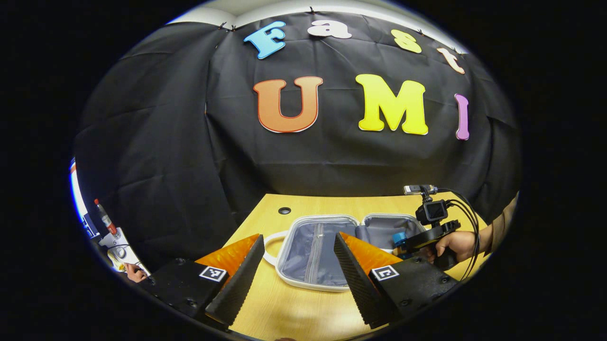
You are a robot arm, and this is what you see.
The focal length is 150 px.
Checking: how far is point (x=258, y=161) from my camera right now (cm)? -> approximately 65.3 centimetres
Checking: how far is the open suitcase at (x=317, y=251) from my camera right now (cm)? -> approximately 32.5 centimetres
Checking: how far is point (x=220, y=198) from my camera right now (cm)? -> approximately 64.7 centimetres
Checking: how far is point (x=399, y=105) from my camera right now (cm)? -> approximately 47.1 centimetres
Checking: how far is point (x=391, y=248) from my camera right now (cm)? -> approximately 32.6 centimetres
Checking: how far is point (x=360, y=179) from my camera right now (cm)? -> approximately 62.4 centimetres
